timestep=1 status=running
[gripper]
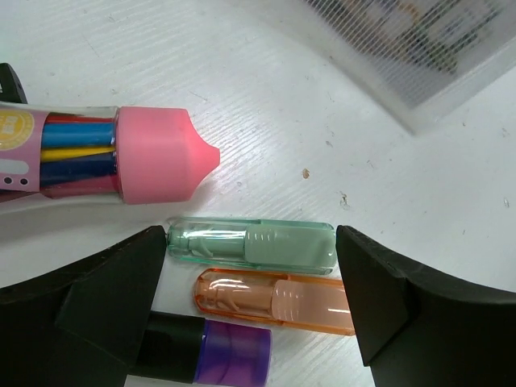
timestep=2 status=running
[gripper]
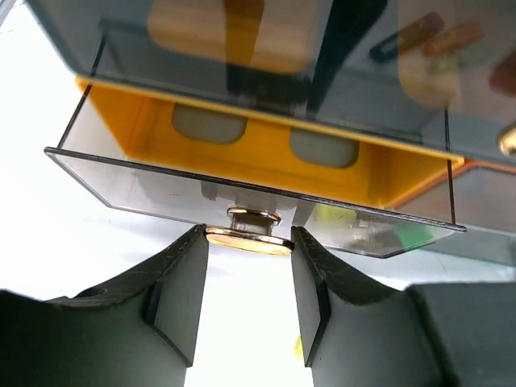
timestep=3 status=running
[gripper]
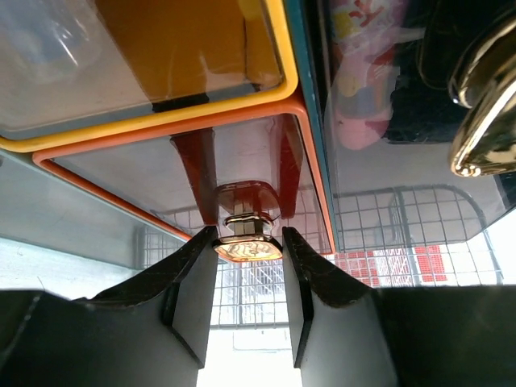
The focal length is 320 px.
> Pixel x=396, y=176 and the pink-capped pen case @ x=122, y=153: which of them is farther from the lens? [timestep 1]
pixel x=396, y=176
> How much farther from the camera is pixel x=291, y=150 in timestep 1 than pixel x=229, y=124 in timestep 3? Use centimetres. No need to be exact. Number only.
10
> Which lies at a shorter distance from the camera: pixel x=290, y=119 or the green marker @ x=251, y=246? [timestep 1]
green marker @ x=251, y=246
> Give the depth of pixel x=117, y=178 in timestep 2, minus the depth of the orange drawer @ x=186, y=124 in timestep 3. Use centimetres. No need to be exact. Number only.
4
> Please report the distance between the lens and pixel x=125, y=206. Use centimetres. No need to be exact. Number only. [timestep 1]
15
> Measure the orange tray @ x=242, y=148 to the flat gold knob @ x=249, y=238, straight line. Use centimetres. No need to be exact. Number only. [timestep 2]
8
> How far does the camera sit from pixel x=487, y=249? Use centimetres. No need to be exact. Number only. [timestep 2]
25
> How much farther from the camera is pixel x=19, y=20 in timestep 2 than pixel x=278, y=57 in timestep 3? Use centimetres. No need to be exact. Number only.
24
